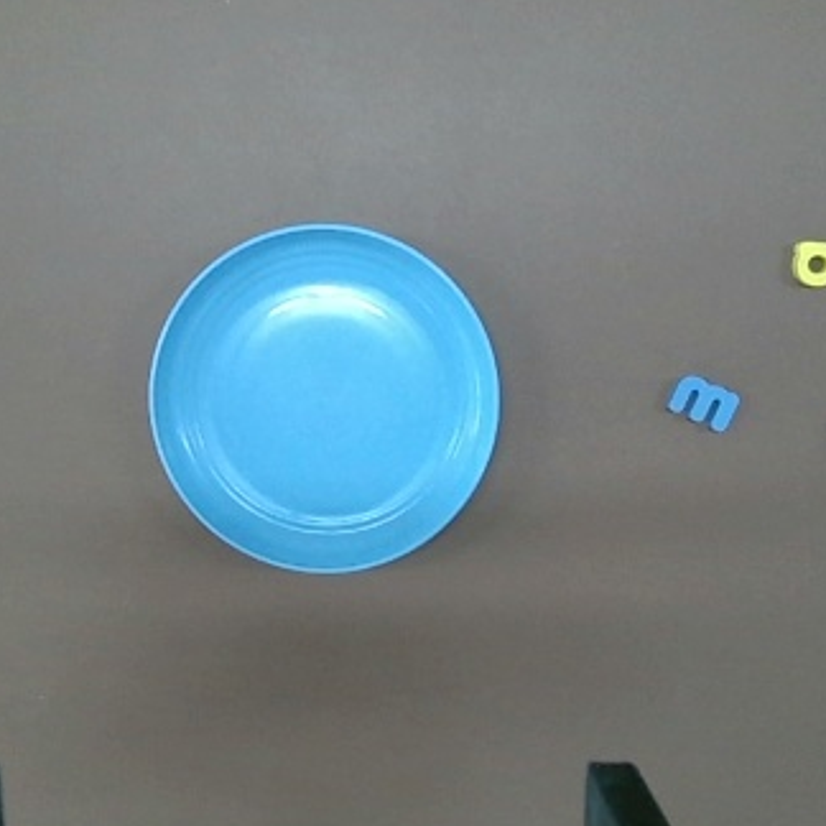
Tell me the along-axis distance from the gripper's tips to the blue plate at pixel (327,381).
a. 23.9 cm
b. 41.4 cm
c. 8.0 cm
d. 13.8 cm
b

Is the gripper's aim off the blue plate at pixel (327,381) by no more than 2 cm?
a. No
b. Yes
a

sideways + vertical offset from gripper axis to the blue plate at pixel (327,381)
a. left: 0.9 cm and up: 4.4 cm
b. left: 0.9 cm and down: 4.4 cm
a

